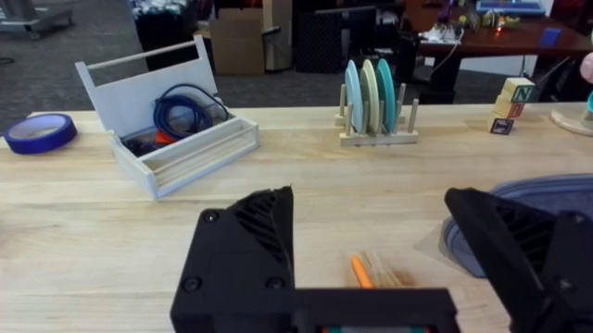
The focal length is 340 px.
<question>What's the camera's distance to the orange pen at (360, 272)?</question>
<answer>341 millimeters</answer>
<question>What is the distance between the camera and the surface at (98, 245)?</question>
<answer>383 millimeters</answer>
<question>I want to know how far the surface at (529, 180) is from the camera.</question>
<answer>317 millimeters</answer>
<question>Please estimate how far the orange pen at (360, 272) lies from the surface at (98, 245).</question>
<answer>293 millimeters</answer>
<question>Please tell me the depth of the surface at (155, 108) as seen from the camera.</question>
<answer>501 millimeters</answer>
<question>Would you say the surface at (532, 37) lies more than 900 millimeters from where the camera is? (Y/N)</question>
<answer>Y</answer>
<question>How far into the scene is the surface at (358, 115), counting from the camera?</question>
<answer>506 millimeters</answer>
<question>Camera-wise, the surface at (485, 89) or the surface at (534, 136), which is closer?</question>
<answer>the surface at (534, 136)</answer>
